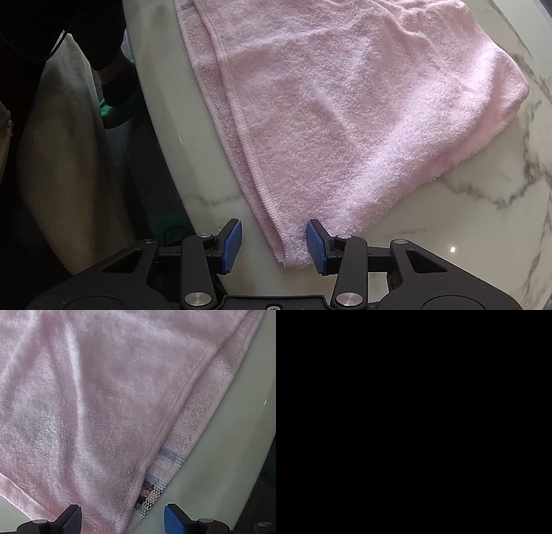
Say the depth of the pink towel seen at (90,358). [inches] Round it. Number only.
8
How far into the scene is the spot at pixel (238,401), counting from the camera? [inches] Round it. Number only.
7
What's the depth to the spot at pixel (142,497)? [inches] Round it. Number only.
7
How far from the camera would you say the spot at pixel (225,391) is? [inches] Round it. Number only.
7
depth of the spot at pixel (218,516)
[inches] Round it. Number only.
6
Estimate depth: the spot at pixel (207,469). [inches] Round it. Number only.
7
Which is at less depth: the spot at pixel (26,360) or the spot at pixel (238,476)?
spot at pixel (238,476)
